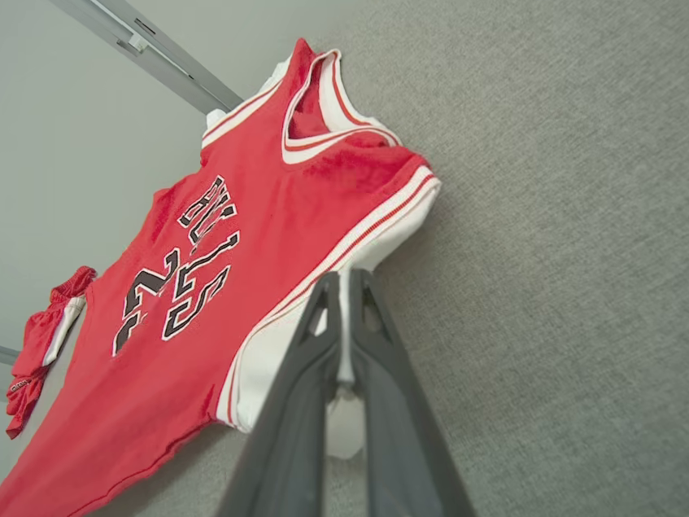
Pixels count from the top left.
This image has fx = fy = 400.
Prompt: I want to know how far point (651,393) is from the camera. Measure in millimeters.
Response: 125 mm

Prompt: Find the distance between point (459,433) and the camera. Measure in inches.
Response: 6.1 in

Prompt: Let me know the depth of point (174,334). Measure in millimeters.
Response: 267 mm

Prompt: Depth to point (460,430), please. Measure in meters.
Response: 0.156 m

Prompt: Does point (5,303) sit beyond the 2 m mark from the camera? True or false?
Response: false

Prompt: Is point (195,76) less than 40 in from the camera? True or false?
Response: true

